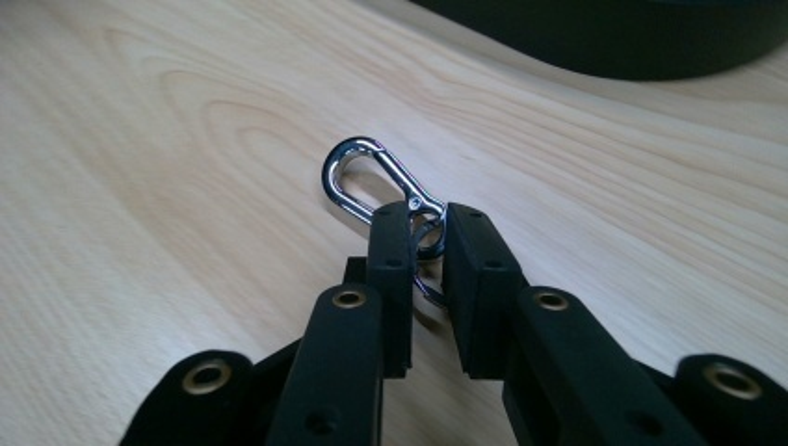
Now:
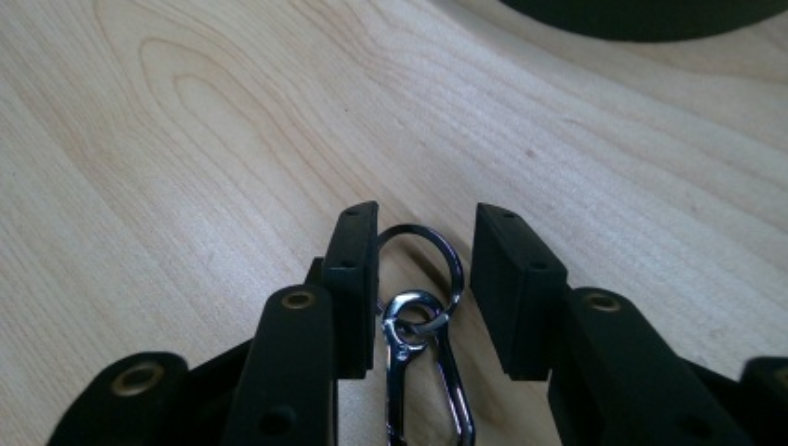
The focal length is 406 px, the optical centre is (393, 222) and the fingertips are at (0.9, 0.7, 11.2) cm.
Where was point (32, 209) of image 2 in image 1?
[78, 259]
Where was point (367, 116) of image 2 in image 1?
[433, 151]
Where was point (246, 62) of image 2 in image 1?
[309, 114]
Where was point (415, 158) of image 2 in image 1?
[487, 184]
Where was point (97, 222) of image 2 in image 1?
[152, 267]
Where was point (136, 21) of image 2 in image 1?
[201, 88]
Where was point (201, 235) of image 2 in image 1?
[269, 270]
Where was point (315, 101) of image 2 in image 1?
[381, 142]
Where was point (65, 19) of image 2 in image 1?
[132, 91]
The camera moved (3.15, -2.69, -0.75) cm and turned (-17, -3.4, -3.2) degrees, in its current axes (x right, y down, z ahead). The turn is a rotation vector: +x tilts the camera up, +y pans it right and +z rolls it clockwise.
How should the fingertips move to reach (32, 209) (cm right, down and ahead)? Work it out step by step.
Match in image 1: (78, 259)
Lens distortion: small
Without the rotation = (78, 259) rotated by (17, 3.4, 3.2) degrees = (110, 121)
Shift in y = 121 - 209 = -88 px
Pixels from centre = 121 - 222 = -101 px
Depth = (focal length * move down - pixels from centre * move ahead) / shift = (406 * (-2.69) - (-101) * (-0.75)) / (-88) = (-1092.14 - 75.75) / (-88) = -1167.89 / (-88) = 13.3 cm
Right of the camera ≈ -12.0 cm
Down from the camera ≈ -0.4 cm
Offset = (right, down, depth) - fingertips = (-12.0, -0.4, 13.3) - (0.9, 0.7, 11.2) = (-12.9, -1.1, 2.1) cm
Would the fingertips close on that exact spot? no
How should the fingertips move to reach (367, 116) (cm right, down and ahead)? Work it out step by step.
Match in image 1: (433, 151)
Lens distortion: small
Without the rotation = (433, 151) rotated by (17, 3.4, 3.2) degrees = (471, 18)
Shift in x = 471 - 367 = 104 px
Pixels from centre = 471 - 393 = 78 px
Depth = (focal length * move right - pixels from centre * move ahead) / shift = (406 * 3.15 - 78 * (-0.75)) / 104 = (1278.9 - (-58.5)) / 104 = 1337.4 / 104 = 12.9 cm
Right of the camera = (x - centre x) * depth / focal length = (367 - 393) * 12.9 / 406 = -0.8 cm
Down from the camera = (y - centre y) * depth / focal length = (116 - 222) * 12.9 / 406 = -3.4 cm
Offset = (right, down, depth) - fingertips = (-0.8, -3.4, 12.9) - (0.9, 0.7, 11.2) = (-1.7, -4.1, 1.7) cm
Would the fingertips close on that exact spot? no
